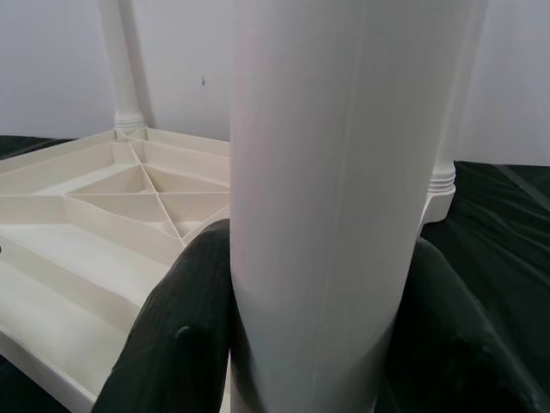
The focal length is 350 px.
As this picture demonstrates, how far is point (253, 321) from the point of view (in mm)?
61

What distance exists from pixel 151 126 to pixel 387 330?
2.153ft

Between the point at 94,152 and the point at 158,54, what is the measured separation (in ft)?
0.669

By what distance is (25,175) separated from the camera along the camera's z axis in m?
0.454

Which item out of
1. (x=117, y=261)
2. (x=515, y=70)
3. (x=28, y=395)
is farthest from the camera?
(x=515, y=70)

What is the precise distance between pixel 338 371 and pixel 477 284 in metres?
0.258

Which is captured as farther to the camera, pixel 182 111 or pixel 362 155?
pixel 182 111

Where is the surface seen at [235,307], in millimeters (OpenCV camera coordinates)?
(-7, 20, 63)

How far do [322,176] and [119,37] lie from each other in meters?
0.633

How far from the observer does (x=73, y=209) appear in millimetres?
380

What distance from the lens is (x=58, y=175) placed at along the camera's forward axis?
1.593ft

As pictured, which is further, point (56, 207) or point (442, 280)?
point (56, 207)

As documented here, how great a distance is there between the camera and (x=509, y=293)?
0.845 ft

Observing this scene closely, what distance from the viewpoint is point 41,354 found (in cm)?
20.2

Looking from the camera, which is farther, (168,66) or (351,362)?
(168,66)

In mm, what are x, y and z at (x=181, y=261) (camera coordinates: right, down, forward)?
(-17, 12, 65)

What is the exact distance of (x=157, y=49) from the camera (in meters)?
0.592

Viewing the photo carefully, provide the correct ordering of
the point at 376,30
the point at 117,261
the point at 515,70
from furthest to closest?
the point at 515,70, the point at 117,261, the point at 376,30

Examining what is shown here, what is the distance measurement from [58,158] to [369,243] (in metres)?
0.544

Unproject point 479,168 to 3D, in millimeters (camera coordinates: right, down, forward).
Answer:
(307, -47, 509)

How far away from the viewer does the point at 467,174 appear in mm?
489

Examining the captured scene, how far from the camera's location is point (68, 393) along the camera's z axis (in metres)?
0.181

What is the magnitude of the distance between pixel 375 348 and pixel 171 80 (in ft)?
2.067
